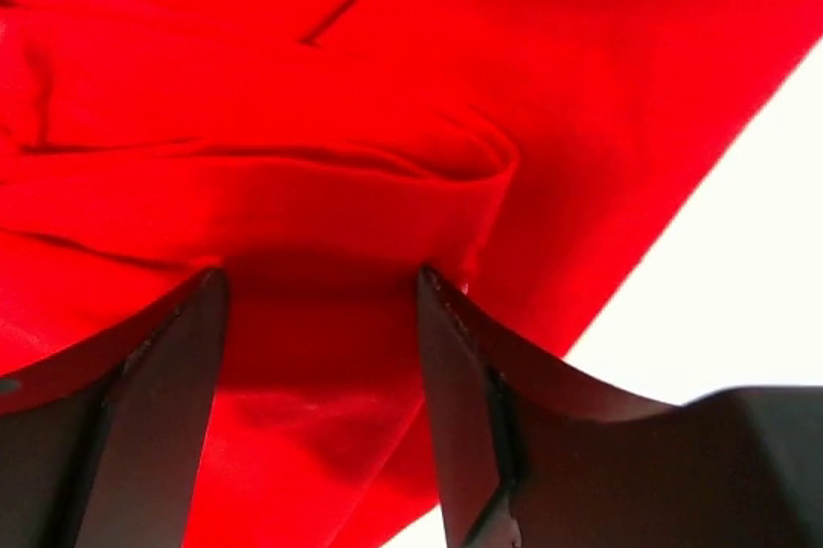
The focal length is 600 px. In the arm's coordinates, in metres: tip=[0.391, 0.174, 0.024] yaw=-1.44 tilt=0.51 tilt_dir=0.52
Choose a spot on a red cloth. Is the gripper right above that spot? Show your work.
Red cloth: pixel (316, 40)
Spot straight below the gripper: (321, 282)
Gap right in the picture ≈ -0.003 m
Gap up in the picture ≈ 0.058 m
Picture right, in the arm's axes = (cos(yaw), sin(yaw)) = (cos(-1.44), sin(-1.44)) = (0.130, -0.991)
Picture up, in the arm's axes = (-sin(yaw), cos(yaw)) = (0.991, 0.130)
Move = gap right × picture right + gap up × picture up = -0.003 × (0.130, -0.991) + 0.058 × (0.991, 0.130) = (0.057, 0.011) m
Goal = tip + move = (0.391, 0.174) + (0.057, 0.011) = (0.448, 0.185) m
Distance to move = √(0.057² + 0.011²) = 0.058 m
Lined up (within 0.02 m)? 0.058 ≥ 0.02, so no
